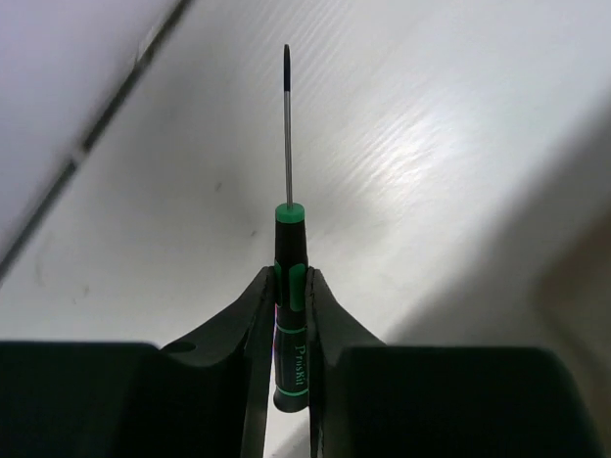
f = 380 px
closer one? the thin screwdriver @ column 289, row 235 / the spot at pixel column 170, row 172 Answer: the thin screwdriver @ column 289, row 235
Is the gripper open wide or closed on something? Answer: The gripper is closed on a tool.
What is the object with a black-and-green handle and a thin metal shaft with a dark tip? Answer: It is a precision screwdriver.
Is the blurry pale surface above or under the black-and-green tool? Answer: Under
